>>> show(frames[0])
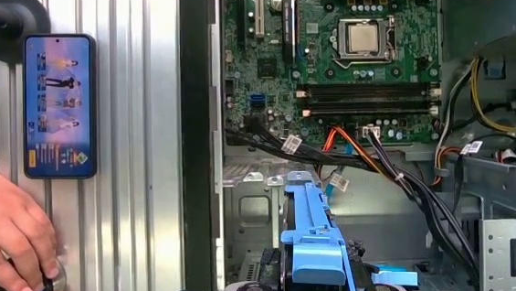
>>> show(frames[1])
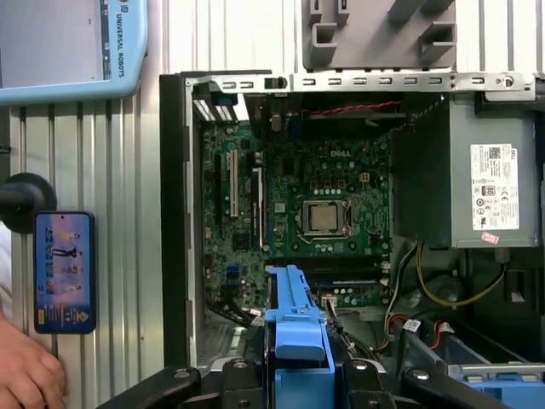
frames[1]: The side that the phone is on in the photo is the left.
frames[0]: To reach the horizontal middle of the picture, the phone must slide right.
